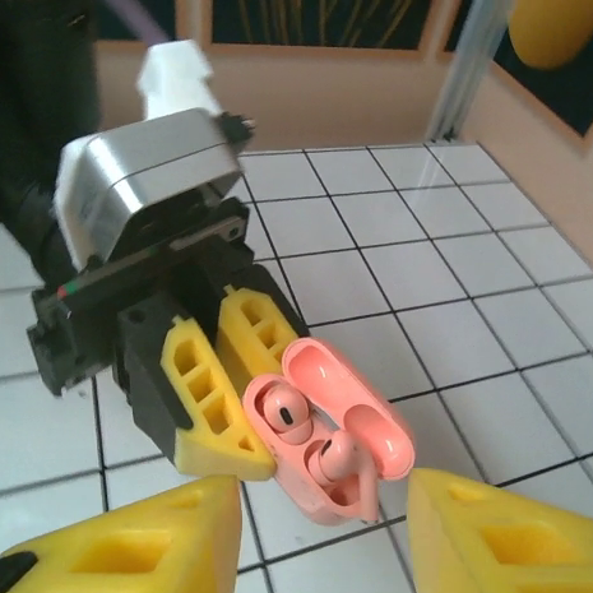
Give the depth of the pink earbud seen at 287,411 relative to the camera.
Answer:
The camera is 17.1 cm from the pink earbud seen at 287,411.
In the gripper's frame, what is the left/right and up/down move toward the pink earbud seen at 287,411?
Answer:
The in-plane displacement from the gripper axis to the pink earbud seen at 287,411 amounts to 1.0 cm to the left and 3.4 cm down.
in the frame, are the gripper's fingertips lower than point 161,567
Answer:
No.
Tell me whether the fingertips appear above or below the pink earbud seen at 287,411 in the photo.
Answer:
In the photo, the fingertips are below the pink earbud seen at 287,411.
